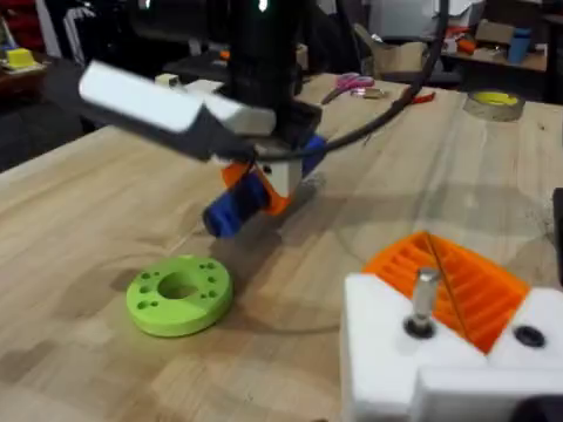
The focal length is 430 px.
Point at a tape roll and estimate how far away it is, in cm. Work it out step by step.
Position in the image: (496, 106)
Edges: (465, 106), (523, 106)
Span in the image = 523 - 465 = 58 px
Real span: about 10.5 cm
Distance from the camera = focal length * real span / span in the image = 430 * 10.5 / 58 = 77.8 cm
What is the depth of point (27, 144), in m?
2.538
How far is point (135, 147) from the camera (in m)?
0.657
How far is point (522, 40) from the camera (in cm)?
187.6
